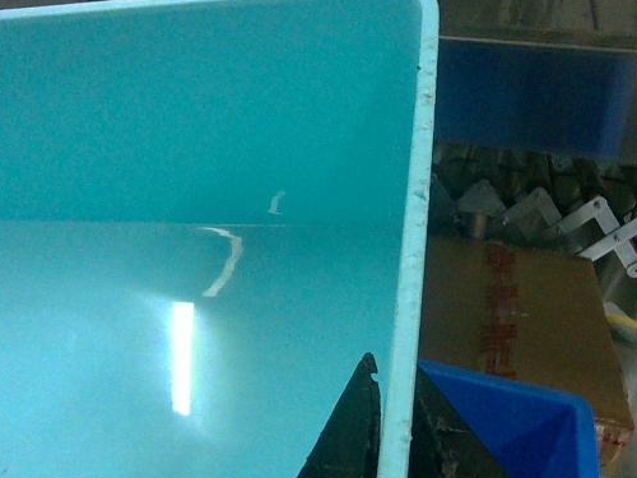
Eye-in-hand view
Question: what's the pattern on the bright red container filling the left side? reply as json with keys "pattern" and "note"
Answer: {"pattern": null, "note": "the container on the left is turquoise, not red, and it's plain apart from some scuffs and a reflection"}

Question: Compare the depth of the cardboard box @ (522, 324) and the tub @ (161, 260). Which is farther?
Answer: the cardboard box

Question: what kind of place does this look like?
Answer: a cluttered storage or workshop area

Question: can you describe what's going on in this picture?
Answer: a smooth turquoise container fills most of the view, with a bright streak of reflected light and a couple of pale scuffs on it. off to the right there's a brown cardboard box with reddish tape, some blue containers and a few angled metal pieces. dark gripper parts poke in at the bottom.

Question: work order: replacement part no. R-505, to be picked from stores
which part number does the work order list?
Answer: the work order lists part number R-505.

